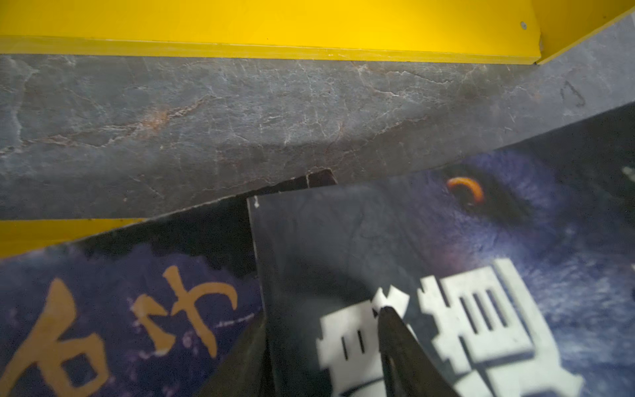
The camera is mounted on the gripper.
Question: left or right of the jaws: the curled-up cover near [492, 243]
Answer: right

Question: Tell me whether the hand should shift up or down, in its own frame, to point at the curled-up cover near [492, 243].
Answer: up

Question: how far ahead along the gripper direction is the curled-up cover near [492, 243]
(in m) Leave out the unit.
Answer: 0.024

